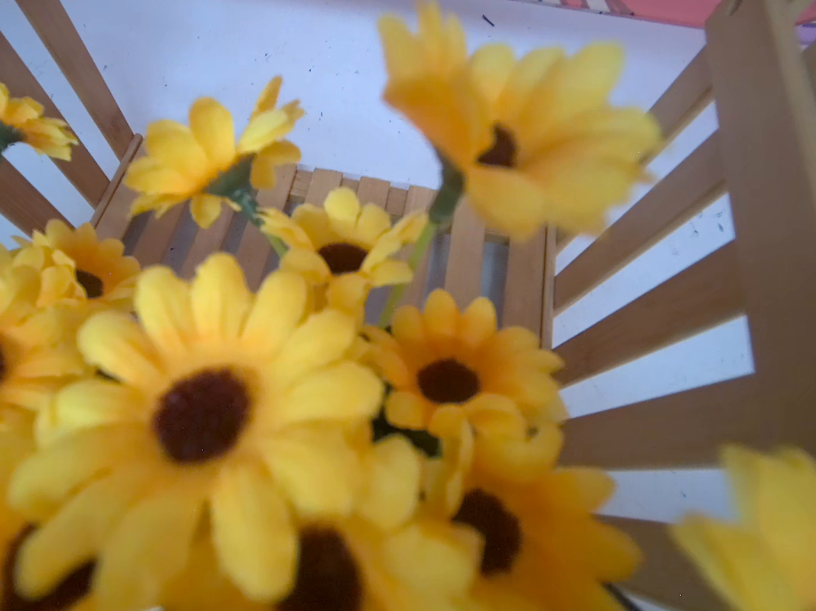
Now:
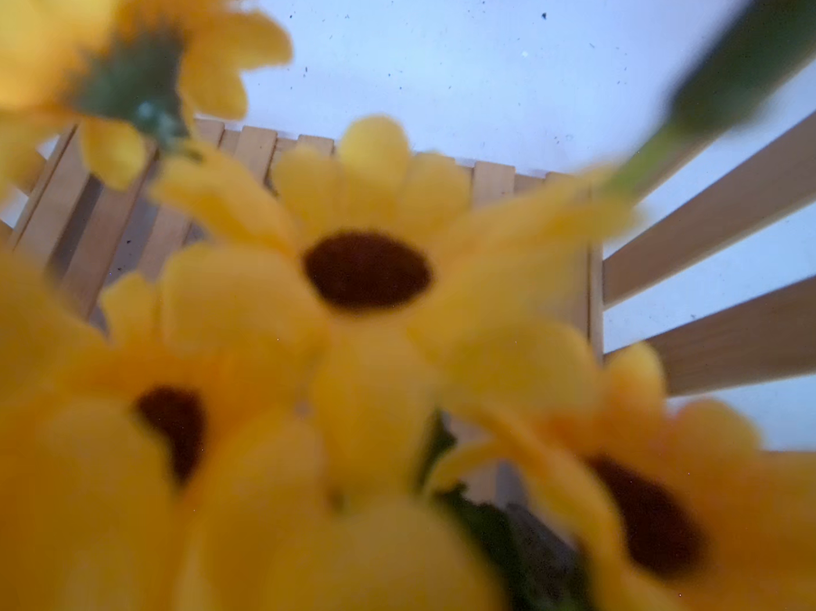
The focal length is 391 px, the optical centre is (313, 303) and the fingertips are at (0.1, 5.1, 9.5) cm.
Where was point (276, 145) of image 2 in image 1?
[296, 176]
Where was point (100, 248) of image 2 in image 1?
[153, 250]
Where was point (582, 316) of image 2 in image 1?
[536, 319]
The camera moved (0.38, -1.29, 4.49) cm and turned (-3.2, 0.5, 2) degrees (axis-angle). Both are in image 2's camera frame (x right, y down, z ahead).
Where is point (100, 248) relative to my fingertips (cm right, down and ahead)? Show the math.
Match in image 1: (153, 250)
Lens distortion: small
With the camera's turn undone = (153, 250) rotated by (3.2, -0.5, -2) degrees = (145, 233)
Disparity in x = 145 − 100 = 45 px
Pixels from centre = 145 − 313 = -168 px
Depth = (focal length × move right − pixels from centre × move ahead) ÷ disparity = (391 × 0.38 − (-168) × 4.49) ÷ 45 = (148.58 − (-754.32)) ÷ 45 = 902.9 ÷ 45 = 20.1 cm
Right of the camera = (x − centre x) × depth ÷ focal length = (100 − 313) × 20.1 ÷ 391 = -10.9 cm
Down from the camera = (y − centre y) × depth ÷ focal length = (248 − 303) × 20.1 ÷ 391 = -2.8 cm
From the fingertips = (right, down, depth) − fingertips = (-10.9, -2.8, 20.1) − (0.1, 5.1, 9.5) = (-11.0, -7.9, 10.6) cm
Would closing now pinch that exact spot? no
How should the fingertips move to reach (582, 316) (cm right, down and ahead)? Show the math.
Match in image 1: (536, 319)
Lens distortion: small
With the camera's turn undone = (536, 319) rotated by (3.2, -0.5, -2) degrees = (532, 289)
Disparity in x = 532 − 582 = -50 px
Pixels from centre = 532 − 313 = 219 px
Depth = (focal length × move right − pixels from centre × move ahead) ÷ disparity = (391 × 0.38 − 219 × 4.49) ÷ (-50) = (148.58 − 983.31) ÷ (-50) = -834.73 ÷ (-50) = 16.7 cm
Right of the camera = (x − centre x) × depth ÷ focal length = (582 − 313) × 16.7 ÷ 391 = 11.5 cm
Down from the camera = (y − centre y) × depth ÷ focal length = (316 − 303) × 16.7 ÷ 391 = 0.6 cm
From the fingertips = (right, down, depth) − fingertips = (11.5, 0.6, 16.7) − (0.1, 5.1, 9.5) = (11.4, -4.5, 7.2) cm
Would closing now pinch that exact spot? no
